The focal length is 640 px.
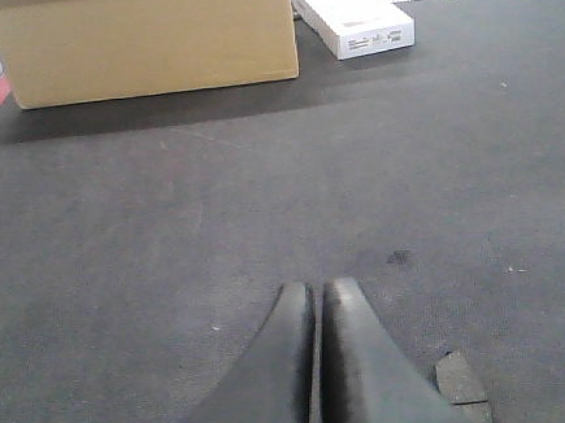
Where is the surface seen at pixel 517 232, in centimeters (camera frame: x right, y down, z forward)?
(23.4, 2.2, 63.6)

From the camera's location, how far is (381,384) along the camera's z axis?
0.085 metres

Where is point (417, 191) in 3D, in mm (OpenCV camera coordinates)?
(152, -22, 720)

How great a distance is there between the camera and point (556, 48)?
1.011m

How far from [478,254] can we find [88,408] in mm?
367

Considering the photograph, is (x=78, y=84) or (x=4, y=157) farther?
(x=78, y=84)

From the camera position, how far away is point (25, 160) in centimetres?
91.0

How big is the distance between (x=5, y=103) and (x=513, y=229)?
2.778 feet

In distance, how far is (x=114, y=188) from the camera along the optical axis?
32.04 inches

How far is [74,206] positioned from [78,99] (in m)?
0.310

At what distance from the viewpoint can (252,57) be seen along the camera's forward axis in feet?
3.305

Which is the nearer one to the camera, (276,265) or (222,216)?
(276,265)

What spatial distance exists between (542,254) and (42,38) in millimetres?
769

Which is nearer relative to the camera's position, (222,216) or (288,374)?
(288,374)

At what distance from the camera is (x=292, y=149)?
83.8cm

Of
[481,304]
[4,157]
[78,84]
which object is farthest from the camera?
[78,84]

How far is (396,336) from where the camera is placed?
21.40 inches

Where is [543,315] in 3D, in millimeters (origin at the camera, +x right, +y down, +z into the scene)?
(219, 88, 542)

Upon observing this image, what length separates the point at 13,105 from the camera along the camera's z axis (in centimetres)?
107.8

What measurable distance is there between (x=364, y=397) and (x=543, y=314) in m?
0.509

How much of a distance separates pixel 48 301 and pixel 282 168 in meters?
0.307

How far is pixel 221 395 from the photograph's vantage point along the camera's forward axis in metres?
0.085

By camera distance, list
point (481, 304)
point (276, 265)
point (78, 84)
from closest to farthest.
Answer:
point (481, 304) → point (276, 265) → point (78, 84)
